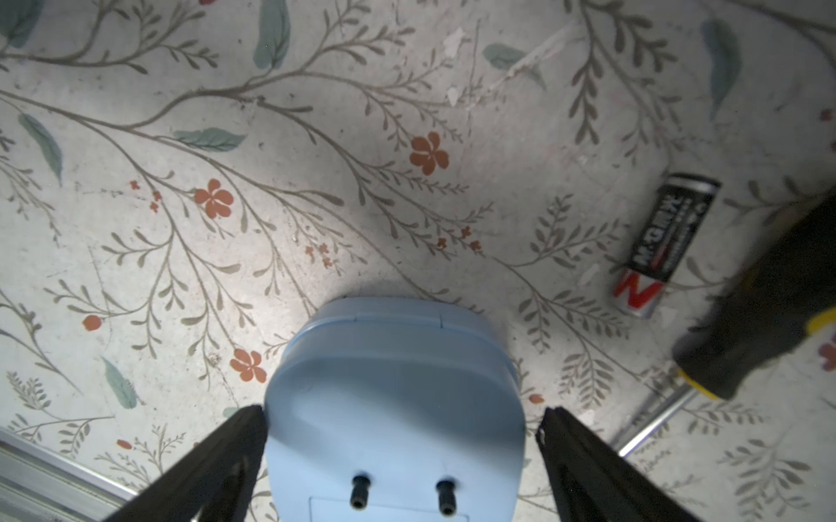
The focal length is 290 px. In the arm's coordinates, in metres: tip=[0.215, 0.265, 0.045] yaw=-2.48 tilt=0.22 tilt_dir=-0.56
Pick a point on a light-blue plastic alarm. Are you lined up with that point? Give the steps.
Light-blue plastic alarm: pixel (393, 398)
Where the gripper would land: (407, 422)
Offset right in the image: about -0.003 m
Offset up in the image: about 0.010 m
Image right, in the arm's axes = (cos(yaw), sin(yaw)) = (cos(-2.48), sin(-2.48)) = (-0.789, -0.614)
Image up, in the arm's axes = (-sin(yaw), cos(yaw)) = (0.614, -0.789)
Move = offset right * image right + offset up * image up = -0.003 * (-0.789, -0.614) + 0.010 * (0.614, -0.789) = (0.009, -0.006) m
Target = tip + move = (0.215, 0.265) + (0.009, -0.006) = (0.224, 0.259) m
Distance to move = sqrt(0.009^2 + (-0.006)^2) = 0.011 m
Lined up (within 0.02 m)? 0.011 < 0.02, so yes
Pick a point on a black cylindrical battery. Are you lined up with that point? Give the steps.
Black cylindrical battery: pixel (670, 239)
Where the gripper would land: (407, 422)
Offset right in the image: about 0.087 m
Offset up in the image: about 0.054 m
Image right, in the arm's axes = (cos(yaw), sin(yaw)) = (cos(-2.48), sin(-2.48)) = (-0.789, -0.614)
Image up, in the arm's axes = (-sin(yaw), cos(yaw)) = (0.614, -0.789)
Move = offset right * image right + offset up * image up = 0.087 * (-0.789, -0.614) + 0.054 * (0.614, -0.789) = (-0.035, -0.096) m
Target = tip + move = (0.215, 0.265) + (-0.035, -0.096) = (0.180, 0.169) m
Distance to move = sqrt((-0.035)^2 + (-0.096)^2) = 0.102 m
Lined up (within 0.02 m)? 0.102 >= 0.02, so no
